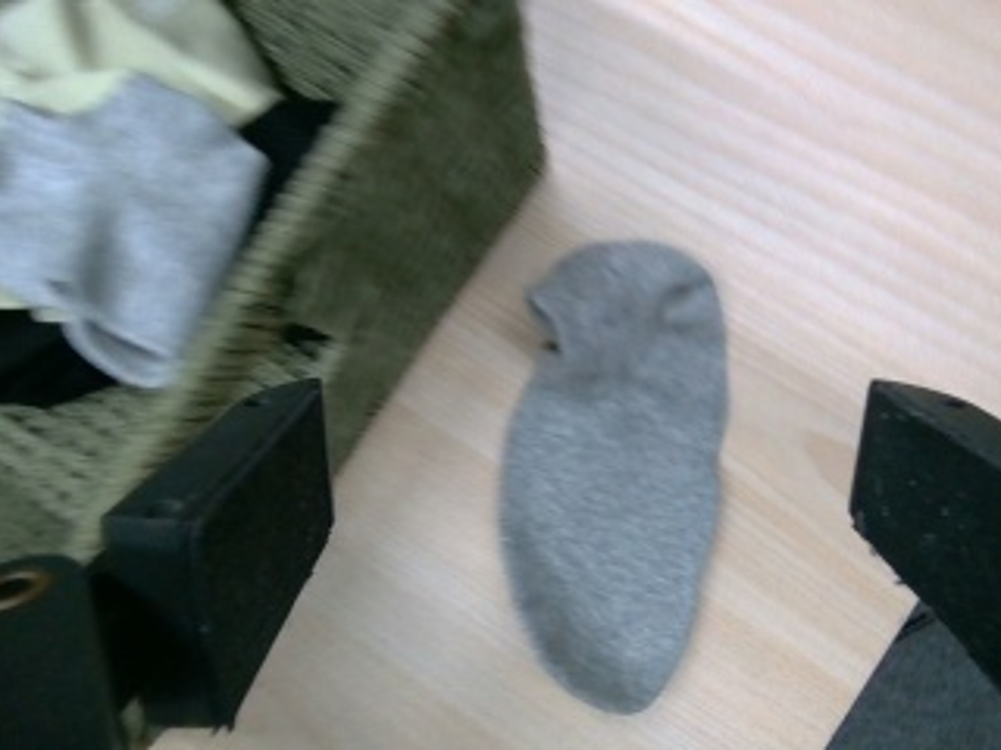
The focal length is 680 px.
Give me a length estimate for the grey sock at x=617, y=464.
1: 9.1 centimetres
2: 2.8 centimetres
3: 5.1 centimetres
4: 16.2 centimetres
4
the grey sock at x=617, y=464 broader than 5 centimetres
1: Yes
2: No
1
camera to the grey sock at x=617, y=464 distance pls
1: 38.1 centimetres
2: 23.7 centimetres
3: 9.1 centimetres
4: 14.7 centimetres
2
